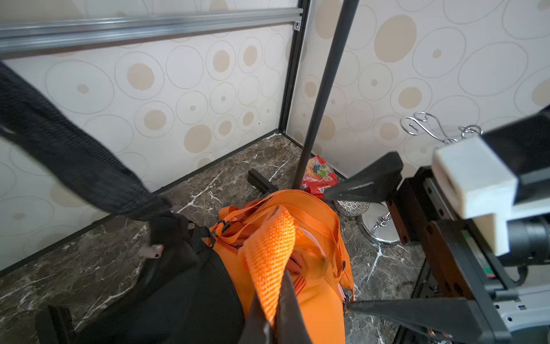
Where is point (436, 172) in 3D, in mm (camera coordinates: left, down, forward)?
(-101, 0, 119)

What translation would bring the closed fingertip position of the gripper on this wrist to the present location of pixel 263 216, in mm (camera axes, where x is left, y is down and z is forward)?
(25, 57, 400)

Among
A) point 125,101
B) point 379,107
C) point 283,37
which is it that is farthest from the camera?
point 283,37

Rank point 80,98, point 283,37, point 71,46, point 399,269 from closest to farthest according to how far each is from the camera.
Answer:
point 71,46, point 80,98, point 399,269, point 283,37

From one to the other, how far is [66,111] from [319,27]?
742mm

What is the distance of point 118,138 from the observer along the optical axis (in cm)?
49.8

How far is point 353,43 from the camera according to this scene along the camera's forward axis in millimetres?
617

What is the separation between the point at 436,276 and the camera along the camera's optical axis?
166mm

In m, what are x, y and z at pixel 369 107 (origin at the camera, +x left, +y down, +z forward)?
(-0.337, -0.207, 0.666)

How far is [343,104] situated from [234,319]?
707mm

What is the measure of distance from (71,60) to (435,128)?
88.3 centimetres

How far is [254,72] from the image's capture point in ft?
2.269

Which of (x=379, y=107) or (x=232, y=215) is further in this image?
(x=379, y=107)

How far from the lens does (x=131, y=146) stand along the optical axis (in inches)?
20.93

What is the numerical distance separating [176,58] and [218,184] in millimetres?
371

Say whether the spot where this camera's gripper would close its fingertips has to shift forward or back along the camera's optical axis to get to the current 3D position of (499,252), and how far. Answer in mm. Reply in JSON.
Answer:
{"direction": "forward", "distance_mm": 35}

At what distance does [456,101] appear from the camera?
0.505 metres

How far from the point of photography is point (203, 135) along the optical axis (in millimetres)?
687

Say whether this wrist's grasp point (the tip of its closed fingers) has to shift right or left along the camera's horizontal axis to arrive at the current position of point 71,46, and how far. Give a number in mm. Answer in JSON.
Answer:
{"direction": "left", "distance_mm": 354}

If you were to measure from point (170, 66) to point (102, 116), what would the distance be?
0.193 m

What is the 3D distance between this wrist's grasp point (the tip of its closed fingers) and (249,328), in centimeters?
3.5

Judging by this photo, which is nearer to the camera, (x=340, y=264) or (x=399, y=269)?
(x=340, y=264)

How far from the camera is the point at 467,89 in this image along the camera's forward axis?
481 millimetres

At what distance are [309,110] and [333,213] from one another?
1.559 feet

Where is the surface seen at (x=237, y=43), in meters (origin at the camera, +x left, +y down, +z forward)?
(0.106, -0.364, 0.585)

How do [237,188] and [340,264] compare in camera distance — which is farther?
[237,188]

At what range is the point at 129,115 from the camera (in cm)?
48.8
